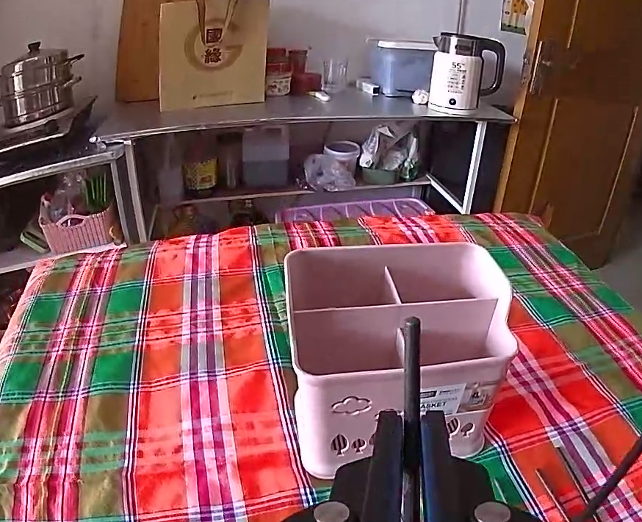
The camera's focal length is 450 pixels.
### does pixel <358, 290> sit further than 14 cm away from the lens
yes

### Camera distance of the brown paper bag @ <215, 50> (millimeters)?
1155 mm

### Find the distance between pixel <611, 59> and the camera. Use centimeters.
123.8 cm

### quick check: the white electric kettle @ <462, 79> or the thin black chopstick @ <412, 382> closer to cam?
the thin black chopstick

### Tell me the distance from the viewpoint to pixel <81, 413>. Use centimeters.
35.4 cm

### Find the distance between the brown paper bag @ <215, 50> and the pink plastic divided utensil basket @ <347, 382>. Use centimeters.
116.0 cm

